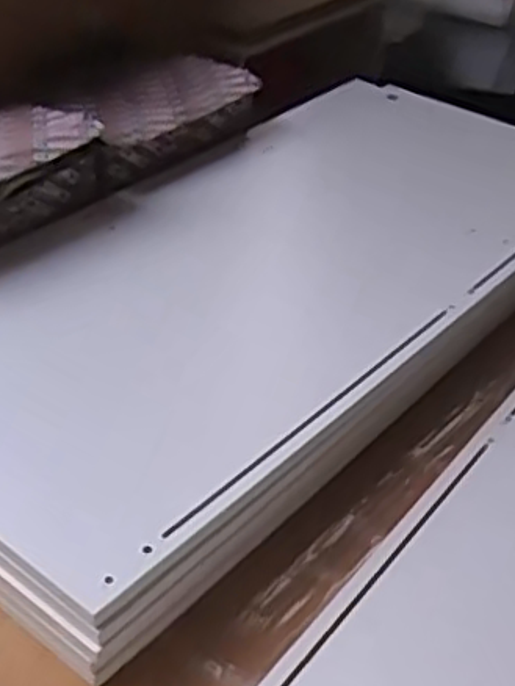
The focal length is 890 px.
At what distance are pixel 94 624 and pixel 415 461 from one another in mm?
312

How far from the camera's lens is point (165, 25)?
120.9 centimetres

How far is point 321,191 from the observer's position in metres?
1.081

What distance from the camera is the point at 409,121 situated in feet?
3.659

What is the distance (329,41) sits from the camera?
1570mm

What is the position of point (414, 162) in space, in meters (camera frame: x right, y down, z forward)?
(0.183, -0.209, 1.101)

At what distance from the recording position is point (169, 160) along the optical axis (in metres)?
0.986

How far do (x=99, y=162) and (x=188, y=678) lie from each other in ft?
1.810

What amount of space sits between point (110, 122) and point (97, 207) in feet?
0.303

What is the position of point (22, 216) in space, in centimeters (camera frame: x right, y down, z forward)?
(-21.9, -11.5, 83.4)

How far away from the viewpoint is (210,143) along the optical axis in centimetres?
103.0

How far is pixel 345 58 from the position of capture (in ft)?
5.297

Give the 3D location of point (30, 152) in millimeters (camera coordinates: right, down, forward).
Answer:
(-204, -168, 811)

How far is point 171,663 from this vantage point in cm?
53.9

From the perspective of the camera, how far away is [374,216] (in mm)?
1102
